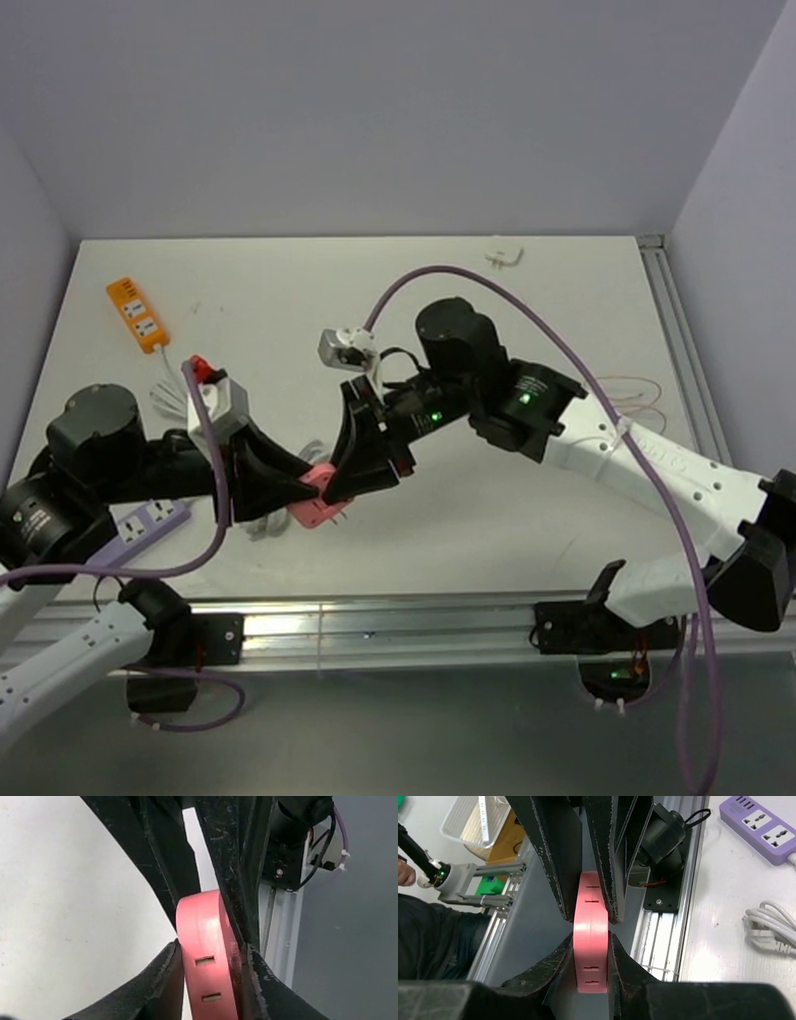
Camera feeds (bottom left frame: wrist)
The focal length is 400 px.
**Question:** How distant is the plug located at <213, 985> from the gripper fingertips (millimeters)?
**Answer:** 16

